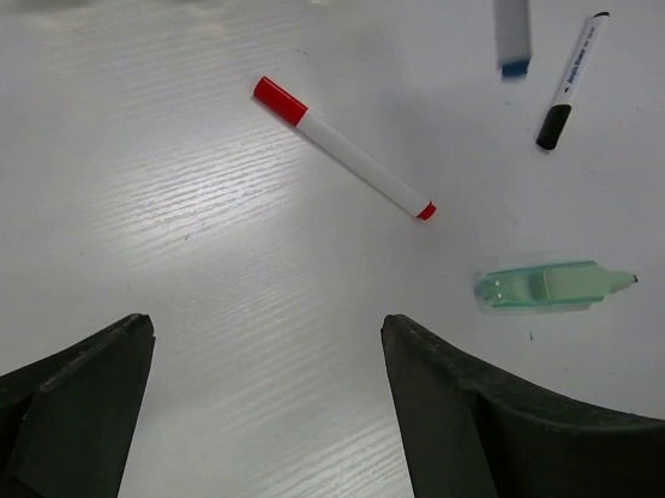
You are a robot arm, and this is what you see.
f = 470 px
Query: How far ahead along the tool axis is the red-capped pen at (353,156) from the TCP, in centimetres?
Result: around 14 centimetres
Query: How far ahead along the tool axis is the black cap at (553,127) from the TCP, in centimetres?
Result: around 18 centimetres
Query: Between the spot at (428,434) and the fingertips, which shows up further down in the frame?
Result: the spot at (428,434)
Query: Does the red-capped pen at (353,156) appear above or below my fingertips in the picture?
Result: above
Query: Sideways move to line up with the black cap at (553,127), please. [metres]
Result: right: 0.18 metres
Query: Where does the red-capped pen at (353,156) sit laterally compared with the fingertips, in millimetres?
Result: right: 46 millimetres
